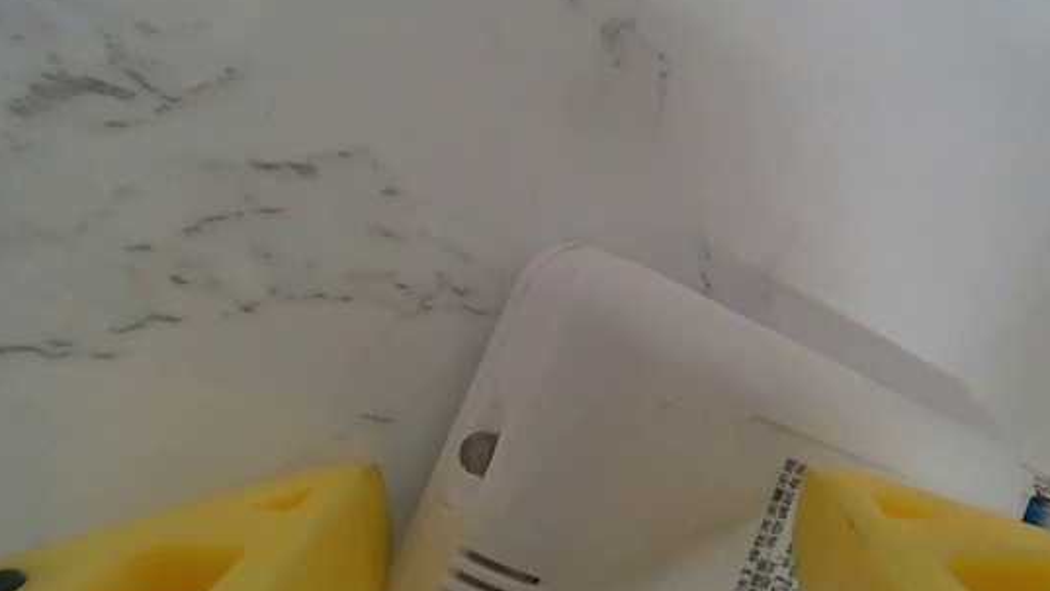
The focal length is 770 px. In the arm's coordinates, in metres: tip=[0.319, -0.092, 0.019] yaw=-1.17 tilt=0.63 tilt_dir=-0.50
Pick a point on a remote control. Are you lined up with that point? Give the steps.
Remote control: pixel (628, 523)
Where the gripper would land, going straight down: (593, 503)
Offset right in the image ≈ 0.000 m
Offset up in the image ≈ 0.001 m
Image right, in the arm's axes = (cos(yaw), sin(yaw)) = (cos(-1.17), sin(-1.17)) = (0.390, -0.921)
Image up, in the arm's axes = (-sin(yaw), cos(yaw)) = (0.921, 0.390)
Move = offset right · image right + offset up · image up = 0.000 · (0.390, -0.921) + 0.001 · (0.921, 0.390) = (0.001, 0.000) m
New position = tip + move = (0.319, -0.092) + (0.001, 0.000) = (0.320, -0.092) m
Length of the move = √(0.001² + 0.000²) = 0.001 m
Lined up (within 0.02 m)? 0.001 < 0.02, so yes
